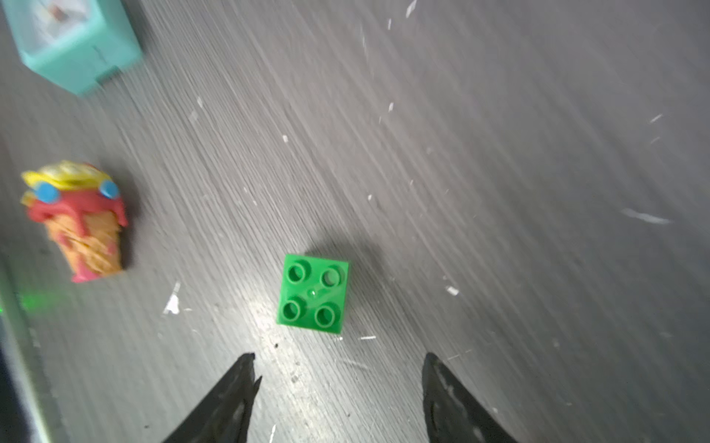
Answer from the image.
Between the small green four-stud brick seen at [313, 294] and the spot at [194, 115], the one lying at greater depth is the spot at [194, 115].
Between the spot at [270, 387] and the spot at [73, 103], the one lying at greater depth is the spot at [73, 103].
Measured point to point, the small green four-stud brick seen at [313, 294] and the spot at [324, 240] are 0.05 m apart.
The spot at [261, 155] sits 0.17 m from the camera.
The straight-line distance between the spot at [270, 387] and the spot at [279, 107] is 0.17 m.
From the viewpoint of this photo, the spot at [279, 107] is 0.17 m away.
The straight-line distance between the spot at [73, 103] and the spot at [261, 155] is 0.16 m.
